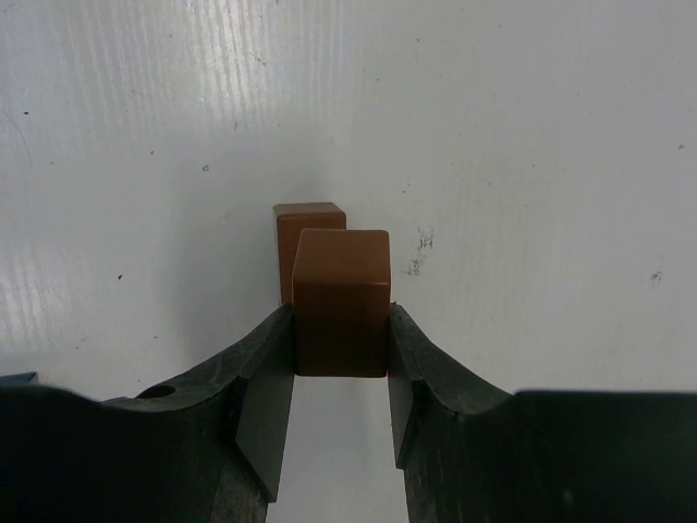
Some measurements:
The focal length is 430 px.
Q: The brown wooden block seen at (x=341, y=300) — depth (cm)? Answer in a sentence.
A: The depth at the brown wooden block seen at (x=341, y=300) is 12.7 cm.
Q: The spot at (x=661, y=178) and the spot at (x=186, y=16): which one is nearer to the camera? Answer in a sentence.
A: Of the spot at (x=661, y=178) and the spot at (x=186, y=16), the shallower in depth is the spot at (x=186, y=16).
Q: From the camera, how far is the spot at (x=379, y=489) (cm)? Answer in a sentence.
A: Measured from the camera, the spot at (x=379, y=489) is 26.7 cm away.
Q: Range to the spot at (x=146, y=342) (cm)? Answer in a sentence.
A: In camera coordinates, the spot at (x=146, y=342) has a depth of 20.5 cm.
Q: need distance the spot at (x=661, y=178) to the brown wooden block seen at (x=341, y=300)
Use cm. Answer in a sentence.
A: As the crow flies, the spot at (x=661, y=178) to the brown wooden block seen at (x=341, y=300) is 23.5 cm.
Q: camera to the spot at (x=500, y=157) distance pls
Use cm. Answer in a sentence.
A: The range from the camera to the spot at (x=500, y=157) is 22.5 cm.
